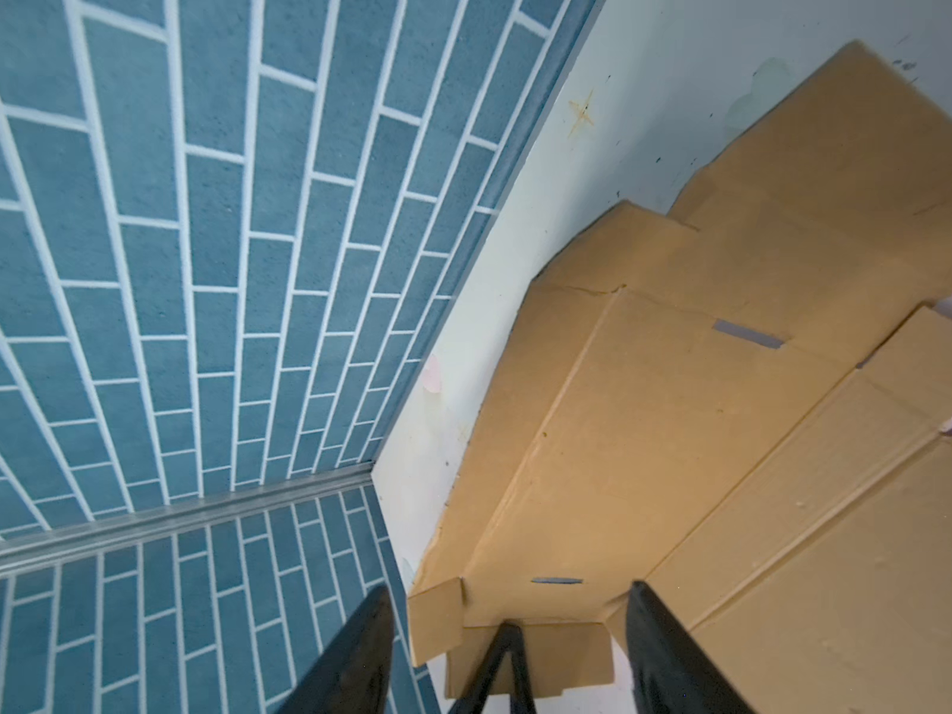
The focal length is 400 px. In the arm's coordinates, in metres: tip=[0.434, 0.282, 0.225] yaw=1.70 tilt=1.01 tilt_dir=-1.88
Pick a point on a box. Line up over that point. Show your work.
Box: pixel (733, 375)
Where the gripper would land: (820, 449)
Error right in the picture: about -0.017 m
Error up in the picture: about 0.040 m
Picture right, in the arm's axes = (cos(yaw), sin(yaw)) = (cos(1.70), sin(1.70)) = (-0.129, 0.992)
Picture up, in the arm's axes = (-sin(yaw), cos(yaw)) = (-0.992, -0.129)
Move = error right * picture right + error up * picture up = -0.017 * (-0.129, 0.992) + 0.040 * (-0.992, -0.129) = (-0.037, -0.022) m
Goal = tip + move = (0.434, 0.282) + (-0.037, -0.022) = (0.397, 0.260) m
Length of the move = sqrt((-0.037)^2 + (-0.022)^2) = 0.043 m
Lined up before moving (within 0.02 m)? 0.043 >= 0.02, so no
